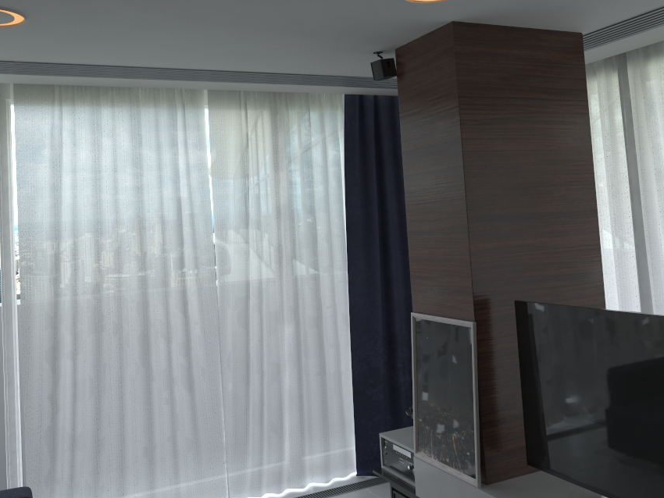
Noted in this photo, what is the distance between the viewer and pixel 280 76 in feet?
12.9

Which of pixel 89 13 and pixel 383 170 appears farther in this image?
pixel 383 170

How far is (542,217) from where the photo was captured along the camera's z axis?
3258mm

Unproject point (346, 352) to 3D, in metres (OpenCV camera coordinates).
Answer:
(0.10, 0.69, 4.73)

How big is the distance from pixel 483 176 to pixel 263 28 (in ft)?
3.88

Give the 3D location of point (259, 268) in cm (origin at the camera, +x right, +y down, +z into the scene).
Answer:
(-46, 12, 441)

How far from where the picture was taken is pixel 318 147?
4.63 meters

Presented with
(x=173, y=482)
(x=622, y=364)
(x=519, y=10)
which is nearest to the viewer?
(x=622, y=364)

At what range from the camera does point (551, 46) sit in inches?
130

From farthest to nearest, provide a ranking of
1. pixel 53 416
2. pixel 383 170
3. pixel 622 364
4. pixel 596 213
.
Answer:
pixel 383 170 → pixel 53 416 → pixel 596 213 → pixel 622 364

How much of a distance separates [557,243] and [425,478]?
1.29m

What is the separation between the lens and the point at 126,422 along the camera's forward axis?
4064 mm

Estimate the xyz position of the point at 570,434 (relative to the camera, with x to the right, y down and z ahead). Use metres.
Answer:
(0.95, 0.73, 2.84)

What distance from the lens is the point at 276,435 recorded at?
14.7 ft

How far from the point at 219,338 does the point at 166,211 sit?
3.03 ft

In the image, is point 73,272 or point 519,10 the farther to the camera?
point 73,272

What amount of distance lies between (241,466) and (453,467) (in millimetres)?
1611

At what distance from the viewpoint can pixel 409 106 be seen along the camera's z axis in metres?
3.40

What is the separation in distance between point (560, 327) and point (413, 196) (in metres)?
0.98

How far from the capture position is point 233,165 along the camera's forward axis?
4376 millimetres

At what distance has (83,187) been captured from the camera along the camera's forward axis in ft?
13.1

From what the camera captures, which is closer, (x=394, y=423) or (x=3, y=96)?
(x=3, y=96)

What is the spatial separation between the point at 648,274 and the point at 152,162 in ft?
9.84
